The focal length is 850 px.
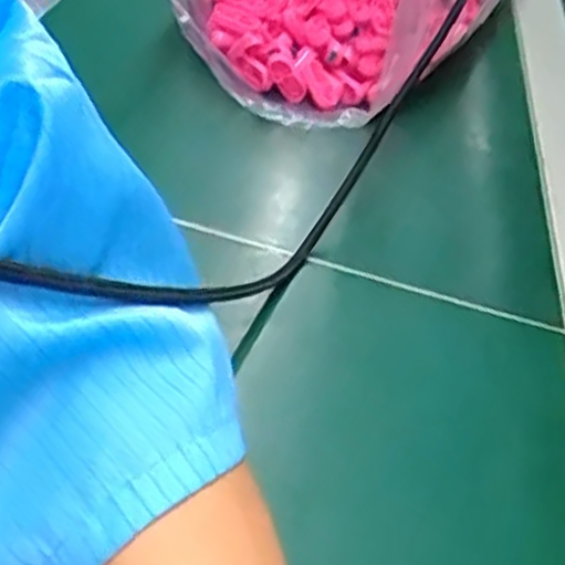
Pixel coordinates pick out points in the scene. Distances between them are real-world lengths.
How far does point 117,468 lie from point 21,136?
0.292 feet

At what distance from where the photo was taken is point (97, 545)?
0.687 feet

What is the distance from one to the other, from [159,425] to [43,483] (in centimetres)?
3.2

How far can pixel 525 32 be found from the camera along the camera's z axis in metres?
0.769

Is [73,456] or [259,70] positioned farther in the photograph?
[259,70]

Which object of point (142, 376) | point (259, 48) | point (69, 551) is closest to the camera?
point (69, 551)

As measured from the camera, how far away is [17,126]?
218 mm

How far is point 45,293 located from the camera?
22.7 centimetres

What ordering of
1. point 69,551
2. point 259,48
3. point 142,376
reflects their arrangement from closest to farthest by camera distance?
point 69,551
point 142,376
point 259,48

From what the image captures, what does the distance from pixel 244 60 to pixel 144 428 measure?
14.46 inches

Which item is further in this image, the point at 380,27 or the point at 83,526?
the point at 380,27

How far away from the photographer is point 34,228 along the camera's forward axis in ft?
0.723

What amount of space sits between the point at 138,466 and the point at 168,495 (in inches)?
0.43

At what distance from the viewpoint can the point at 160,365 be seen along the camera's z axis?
0.237m

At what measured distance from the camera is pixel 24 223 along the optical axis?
21.9 centimetres

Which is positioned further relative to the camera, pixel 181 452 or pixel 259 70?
pixel 259 70

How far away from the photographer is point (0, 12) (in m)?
0.258

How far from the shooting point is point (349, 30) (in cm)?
55.8

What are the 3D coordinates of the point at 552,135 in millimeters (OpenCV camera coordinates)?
(211, -115, 662)

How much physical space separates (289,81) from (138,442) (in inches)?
14.22

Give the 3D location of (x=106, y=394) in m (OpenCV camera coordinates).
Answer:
(-0.047, 0.030, 0.227)

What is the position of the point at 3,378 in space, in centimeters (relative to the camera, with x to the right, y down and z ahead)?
(-7.0, 2.4, 21.2)

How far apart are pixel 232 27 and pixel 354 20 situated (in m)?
0.082
